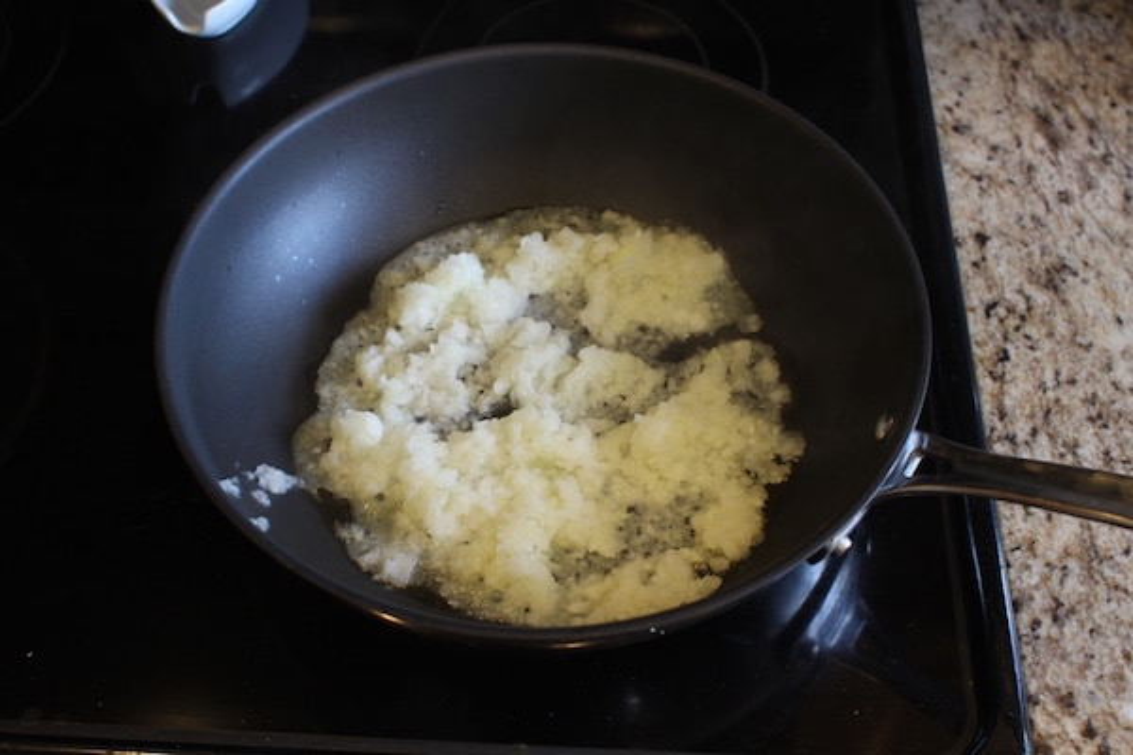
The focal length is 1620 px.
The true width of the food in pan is 7.1 inches.
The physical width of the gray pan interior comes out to 11.3 inches.
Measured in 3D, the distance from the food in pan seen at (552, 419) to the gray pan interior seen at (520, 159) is 5.0 inches.
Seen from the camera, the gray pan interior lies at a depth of 25.9 inches.
